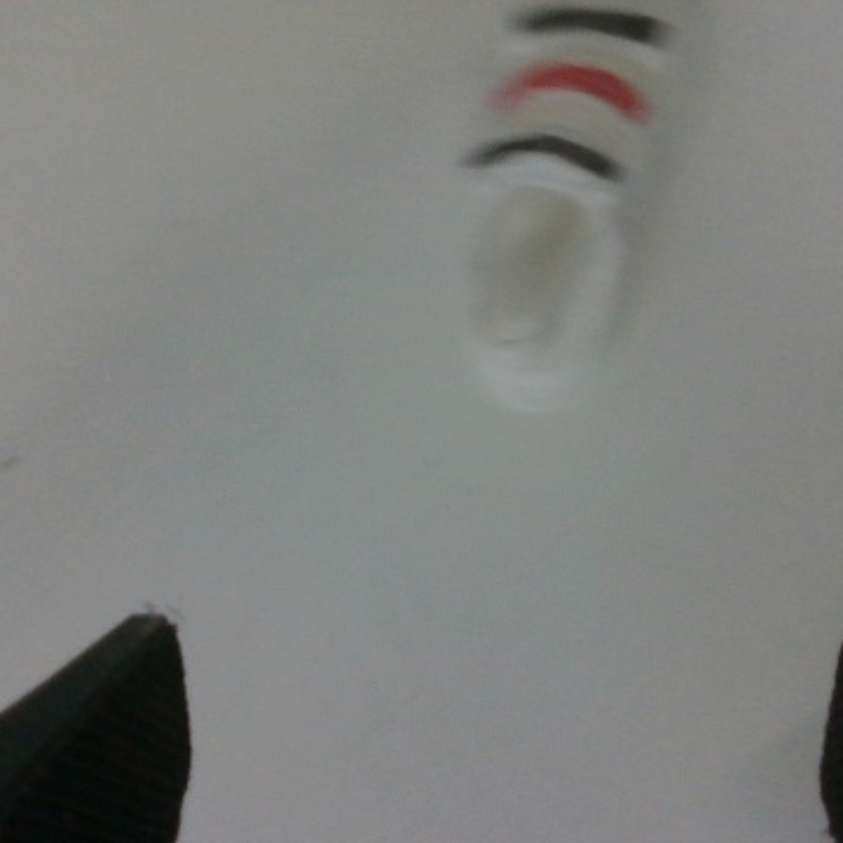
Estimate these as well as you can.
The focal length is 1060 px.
Operator: What is the up/down distance the TCP must travel in the tool frame to align with the white sneaker at pixel (549,223) in m?
Robot: Up: 0.03 m.
Operator: how much further forward from the gripper tips to the white sneaker at pixel (549,223)
Use m.
Robot: Roughly 0.17 m.
Operator: I need to center on the white sneaker at pixel (549,223). Shift left or right?
Robot: Right.
